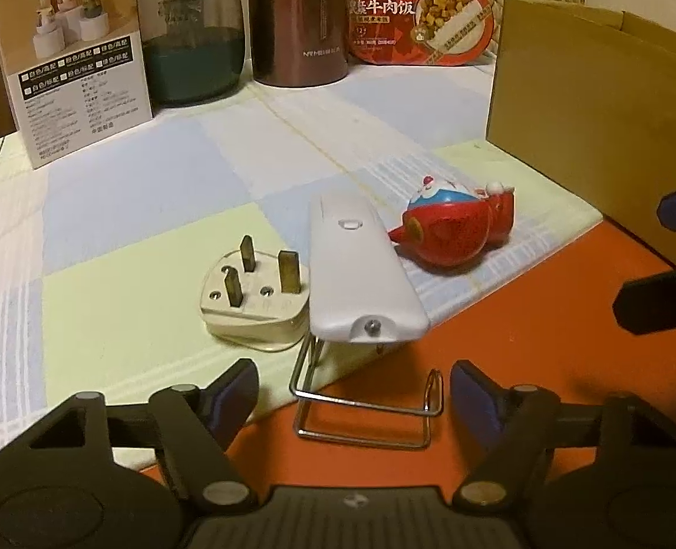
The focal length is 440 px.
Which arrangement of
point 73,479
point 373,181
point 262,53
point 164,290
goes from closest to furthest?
point 73,479 < point 164,290 < point 373,181 < point 262,53

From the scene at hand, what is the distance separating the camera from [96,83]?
1.069 ft

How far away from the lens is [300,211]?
272mm

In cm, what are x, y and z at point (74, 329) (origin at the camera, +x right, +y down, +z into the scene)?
(-13.6, 2.9, 19.8)

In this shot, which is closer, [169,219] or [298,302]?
[298,302]

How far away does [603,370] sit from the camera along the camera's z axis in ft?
0.598

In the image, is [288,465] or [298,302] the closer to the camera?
[288,465]

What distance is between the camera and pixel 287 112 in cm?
38.9

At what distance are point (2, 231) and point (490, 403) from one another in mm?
331

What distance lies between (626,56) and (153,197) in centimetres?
32.7

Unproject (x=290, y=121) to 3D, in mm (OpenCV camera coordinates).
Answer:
(-43, -136, 375)

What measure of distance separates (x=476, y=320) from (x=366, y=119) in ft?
0.780

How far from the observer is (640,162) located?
0.230m

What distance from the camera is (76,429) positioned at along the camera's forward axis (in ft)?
0.271

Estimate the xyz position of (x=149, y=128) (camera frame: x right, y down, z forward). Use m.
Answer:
(-0.177, -0.135, 0.371)

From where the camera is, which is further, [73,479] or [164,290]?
[164,290]

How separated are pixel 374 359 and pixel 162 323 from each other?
10.4cm

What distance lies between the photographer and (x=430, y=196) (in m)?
0.212

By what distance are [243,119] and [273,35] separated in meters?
0.115

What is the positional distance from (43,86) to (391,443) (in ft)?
1.231

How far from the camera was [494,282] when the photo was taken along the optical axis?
0.225m

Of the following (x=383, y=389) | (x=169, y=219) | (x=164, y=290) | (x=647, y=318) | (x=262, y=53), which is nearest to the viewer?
(x=647, y=318)

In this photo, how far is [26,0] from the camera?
0.768 feet
